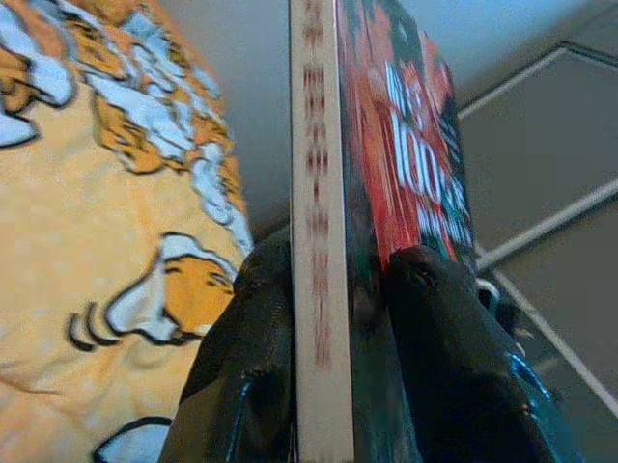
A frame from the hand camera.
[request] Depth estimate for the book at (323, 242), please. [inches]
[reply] 2.8 inches.
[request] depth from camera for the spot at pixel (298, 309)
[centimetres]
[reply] 6.8 centimetres.
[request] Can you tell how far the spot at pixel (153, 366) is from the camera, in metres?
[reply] 0.338 metres.
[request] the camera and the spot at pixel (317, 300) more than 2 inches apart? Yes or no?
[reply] Yes.
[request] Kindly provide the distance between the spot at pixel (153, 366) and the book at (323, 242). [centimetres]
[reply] 32.1 centimetres.
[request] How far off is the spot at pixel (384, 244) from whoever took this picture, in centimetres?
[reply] 10.5 centimetres.
